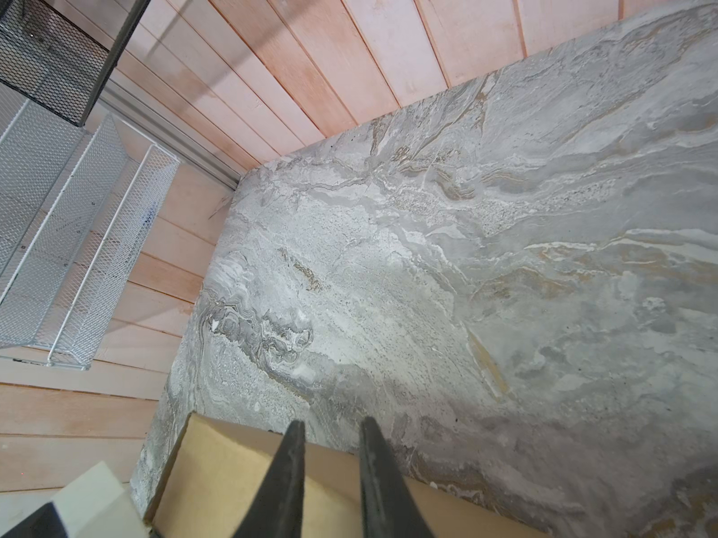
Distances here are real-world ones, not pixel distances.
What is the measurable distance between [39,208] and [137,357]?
0.280 metres

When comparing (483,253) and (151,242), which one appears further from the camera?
(151,242)

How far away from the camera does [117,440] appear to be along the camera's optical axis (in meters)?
0.511

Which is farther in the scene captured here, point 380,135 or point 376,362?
point 380,135

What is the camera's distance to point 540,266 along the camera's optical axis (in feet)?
0.776

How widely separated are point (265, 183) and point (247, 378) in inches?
12.79

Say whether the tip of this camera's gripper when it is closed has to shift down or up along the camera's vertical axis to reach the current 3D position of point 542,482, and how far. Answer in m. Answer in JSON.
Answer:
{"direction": "down", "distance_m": 0.071}

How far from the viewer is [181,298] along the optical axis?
1.941 feet

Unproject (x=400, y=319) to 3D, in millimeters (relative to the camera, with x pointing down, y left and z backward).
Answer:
(44, -36, -287)

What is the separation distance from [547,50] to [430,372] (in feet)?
0.987

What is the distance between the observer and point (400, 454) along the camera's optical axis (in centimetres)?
24.4

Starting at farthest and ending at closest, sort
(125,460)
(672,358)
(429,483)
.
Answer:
(125,460)
(429,483)
(672,358)

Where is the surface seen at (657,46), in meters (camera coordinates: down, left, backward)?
(-0.156, -0.222, -0.246)

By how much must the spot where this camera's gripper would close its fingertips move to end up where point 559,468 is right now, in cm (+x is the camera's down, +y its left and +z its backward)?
(6.2, -12.8, -9.8)

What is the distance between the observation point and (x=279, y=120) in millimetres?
478

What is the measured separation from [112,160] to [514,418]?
0.623 metres

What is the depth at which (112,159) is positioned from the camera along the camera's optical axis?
0.457 metres

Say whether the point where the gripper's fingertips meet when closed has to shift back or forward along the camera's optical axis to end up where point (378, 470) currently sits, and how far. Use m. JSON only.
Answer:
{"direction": "back", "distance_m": 0.023}

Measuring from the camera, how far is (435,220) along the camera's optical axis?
11.92 inches

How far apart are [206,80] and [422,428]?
51.8cm

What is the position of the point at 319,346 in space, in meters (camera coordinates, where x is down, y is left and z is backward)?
(0.080, 0.045, -0.330)

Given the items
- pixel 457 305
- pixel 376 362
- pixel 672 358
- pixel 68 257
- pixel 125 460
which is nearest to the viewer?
pixel 672 358

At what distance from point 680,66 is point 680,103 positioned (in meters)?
0.031

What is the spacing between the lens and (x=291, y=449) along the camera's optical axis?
0.255 ft

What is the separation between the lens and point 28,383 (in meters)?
0.418

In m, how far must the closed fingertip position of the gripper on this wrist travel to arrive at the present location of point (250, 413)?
0.309

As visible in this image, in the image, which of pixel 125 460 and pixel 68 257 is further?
pixel 125 460
